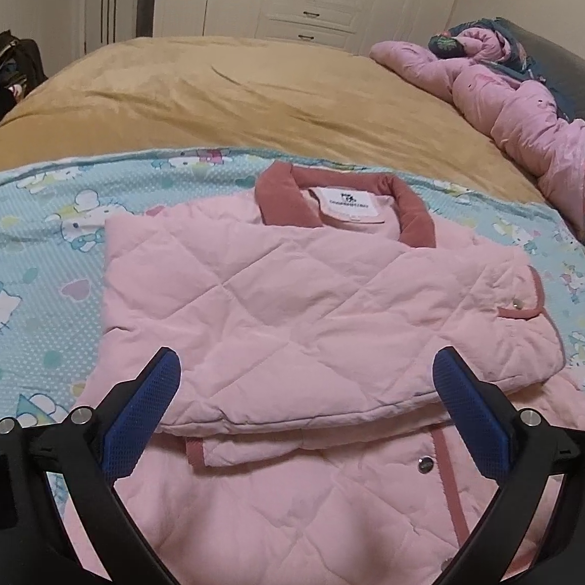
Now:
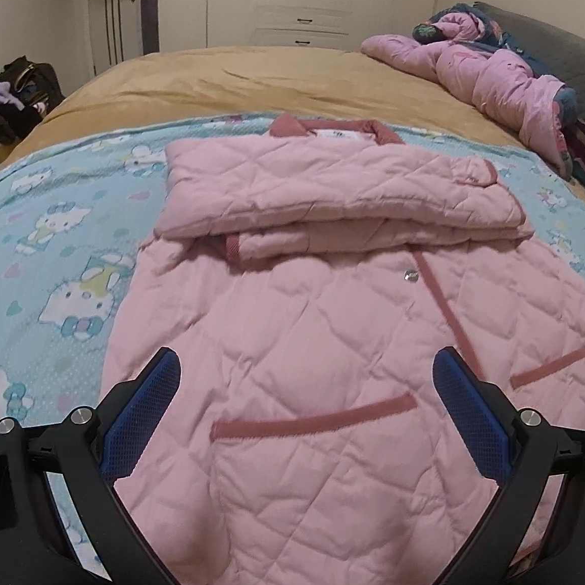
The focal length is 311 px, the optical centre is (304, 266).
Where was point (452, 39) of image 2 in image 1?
[473, 56]
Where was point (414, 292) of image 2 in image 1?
[425, 492]
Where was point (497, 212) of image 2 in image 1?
[541, 368]
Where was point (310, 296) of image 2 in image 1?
[299, 521]
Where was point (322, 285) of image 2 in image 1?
[314, 502]
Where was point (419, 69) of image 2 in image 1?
[433, 86]
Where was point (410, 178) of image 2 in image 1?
[451, 332]
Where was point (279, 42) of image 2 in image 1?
[281, 34]
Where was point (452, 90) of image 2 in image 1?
[468, 115]
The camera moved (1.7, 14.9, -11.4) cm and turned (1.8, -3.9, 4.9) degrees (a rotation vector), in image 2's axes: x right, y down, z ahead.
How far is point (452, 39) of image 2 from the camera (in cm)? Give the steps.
In image 1: (473, 56)
Lens distortion: too large to triangulate
Depth by eye ≈ 111.1 cm
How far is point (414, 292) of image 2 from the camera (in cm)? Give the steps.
In image 1: (425, 492)
Lens distortion: too large to triangulate
Depth by eye ≈ 28.4 cm
